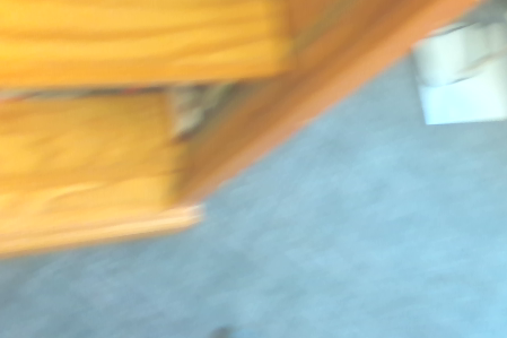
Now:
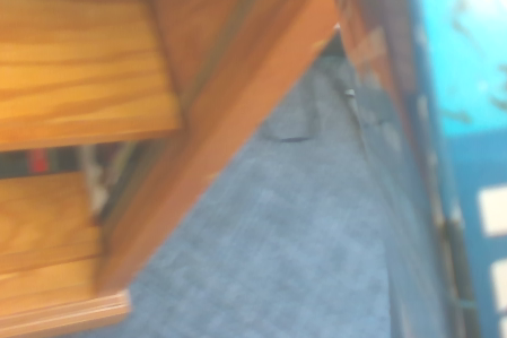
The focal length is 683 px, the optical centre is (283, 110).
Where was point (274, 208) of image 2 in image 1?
[332, 136]
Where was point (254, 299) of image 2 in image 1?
[310, 218]
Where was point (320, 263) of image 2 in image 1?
[371, 191]
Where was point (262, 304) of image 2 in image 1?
[317, 224]
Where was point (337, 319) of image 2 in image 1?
[383, 242]
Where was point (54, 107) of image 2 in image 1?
[175, 51]
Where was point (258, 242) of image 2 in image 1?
[315, 167]
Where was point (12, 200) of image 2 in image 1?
[107, 117]
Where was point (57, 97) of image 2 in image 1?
[177, 41]
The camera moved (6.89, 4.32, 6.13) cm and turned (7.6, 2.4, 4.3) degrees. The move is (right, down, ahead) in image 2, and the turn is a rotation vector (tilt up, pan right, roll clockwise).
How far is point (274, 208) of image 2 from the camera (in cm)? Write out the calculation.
Same point in image 1: (332, 136)
Lens distortion: small
Corrected for the turn = (332, 136) rotated by (-7.6, -2.4, -4.3) degrees = (309, 225)
Disparity in x = 309 - 274 = 35 px
Pixels from centre = 309 - 283 = 26 px
Depth = (focal length * move right - pixels from centre * move ahead) / disparity = (683 * 6.89 - 26 * 6.13) / 35 = (4705.87 - 159.38) / 35 = 4546.49 / 35 = 129.9 cm
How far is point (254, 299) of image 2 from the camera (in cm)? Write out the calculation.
Same point in image 1: (310, 218)
Lens distortion: small
Corrected for the turn = (310, 218) rotated by (-7.6, -2.4, -4.3) degrees = (293, 312)
Disparity in x = 293 - 254 = 39 px
Pixels from centre = 293 - 283 = 10 px
Depth = (focal length * move right - pixels from centre * move ahead) / disparity = (683 * 6.89 - 10 * 6.13) / 39 = (4705.87 - 61.3) / 39 = 4644.57 / 39 = 119.1 cm
